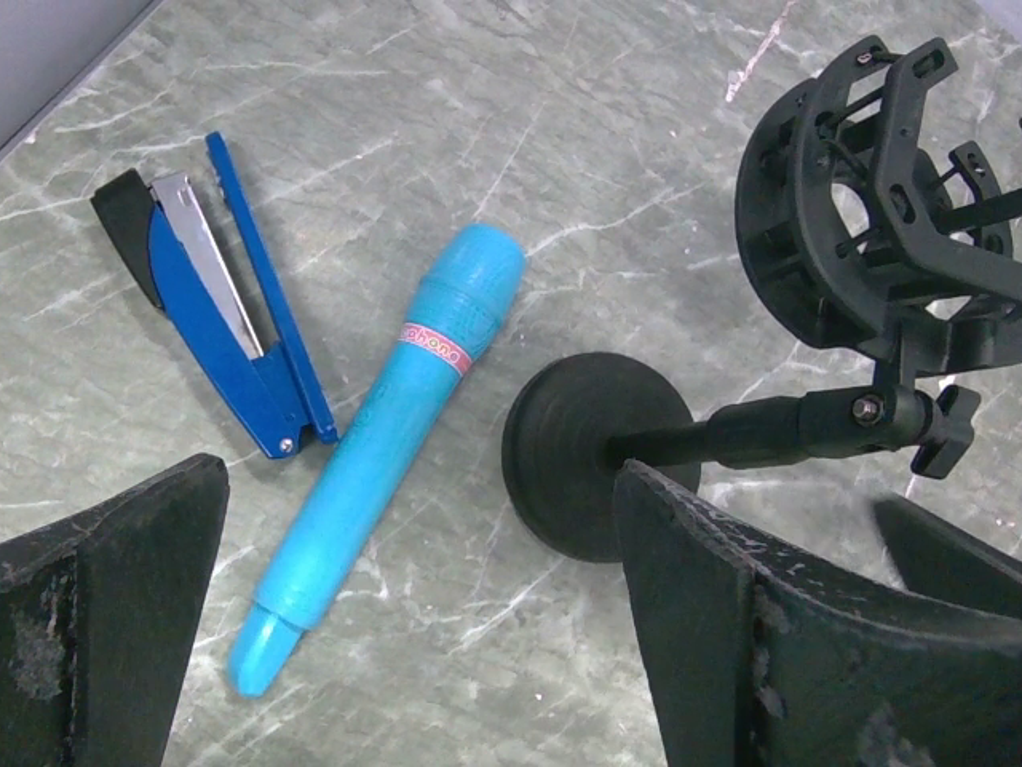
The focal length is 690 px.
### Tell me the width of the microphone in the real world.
3.3 cm

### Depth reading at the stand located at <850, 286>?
18.2 cm

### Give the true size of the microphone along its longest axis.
23.4 cm

